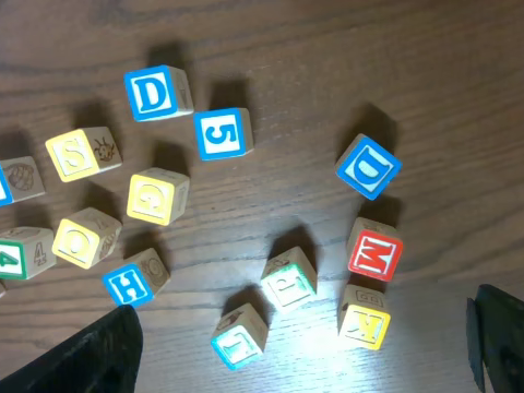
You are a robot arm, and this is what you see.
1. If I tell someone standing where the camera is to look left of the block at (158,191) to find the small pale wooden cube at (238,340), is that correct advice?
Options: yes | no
no
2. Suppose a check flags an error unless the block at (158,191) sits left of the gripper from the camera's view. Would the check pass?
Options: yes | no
yes
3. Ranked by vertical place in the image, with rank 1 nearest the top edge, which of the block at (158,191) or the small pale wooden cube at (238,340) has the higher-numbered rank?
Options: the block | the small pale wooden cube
the small pale wooden cube
